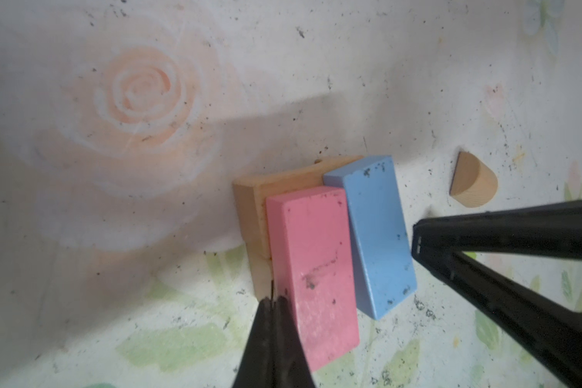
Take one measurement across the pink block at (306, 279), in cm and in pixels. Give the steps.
Physical size ≈ 3.1 cm
Edges: (274, 283), (353, 275)
Apparent size = √((353 − 274)² + (283 − 275)²) = 79 px
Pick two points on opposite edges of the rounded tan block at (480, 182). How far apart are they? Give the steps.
Physical size ≈ 3.4 cm
Edges: (453, 176), (497, 187)
Apparent size = √((497 − 453)² + (187 − 176)²) = 45 px
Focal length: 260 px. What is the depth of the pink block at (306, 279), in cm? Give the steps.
Distance from the camera = focal length × physical size / apparent size = 260 × 3.1 / 79 = 10.2 cm
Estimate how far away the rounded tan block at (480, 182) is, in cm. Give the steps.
Distance from the camera = focal length × physical size / apparent size = 260 × 3.4 / 45 = 19.6 cm
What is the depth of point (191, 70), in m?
0.119
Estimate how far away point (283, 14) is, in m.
0.139
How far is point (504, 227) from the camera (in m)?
0.094
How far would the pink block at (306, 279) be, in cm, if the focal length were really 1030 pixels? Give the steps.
Distance from the camera = focal length × physical size / apparent size = 1030 × 3.1 / 79 = 40.4 cm
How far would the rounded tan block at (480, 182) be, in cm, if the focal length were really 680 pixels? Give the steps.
Distance from the camera = focal length × physical size / apparent size = 680 × 3.4 / 45 = 51.4 cm
